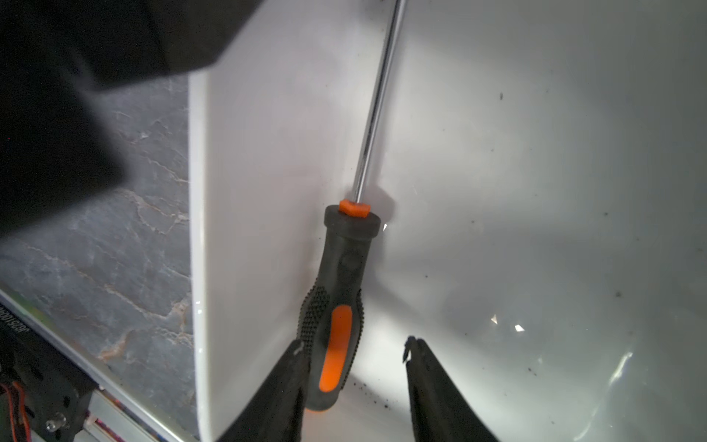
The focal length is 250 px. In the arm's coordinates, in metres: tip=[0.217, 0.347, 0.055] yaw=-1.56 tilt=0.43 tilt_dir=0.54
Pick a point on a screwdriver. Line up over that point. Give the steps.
Screwdriver: pixel (330, 327)
Going straight down, the gripper lands at: (365, 329)
Offset right in the image ≈ -0.013 m
Offset up in the image ≈ 0.005 m
Image right, in the arm's axes = (cos(yaw), sin(yaw)) = (cos(-1.56), sin(-1.56)) = (0.011, -1.000)
Image up, in the arm's axes = (-sin(yaw), cos(yaw)) = (1.000, 0.011)
Move = offset right × image right + offset up × image up = -0.013 × (0.011, -1.000) + 0.005 × (1.000, 0.011) = (0.005, 0.013) m
Target = tip + move = (0.217, 0.347) + (0.005, 0.013) = (0.222, 0.360) m
Distance to move = √(0.005² + 0.013²) = 0.014 m
Lined up before the move (within 0.02 m)? 0.014 < 0.02, so yes
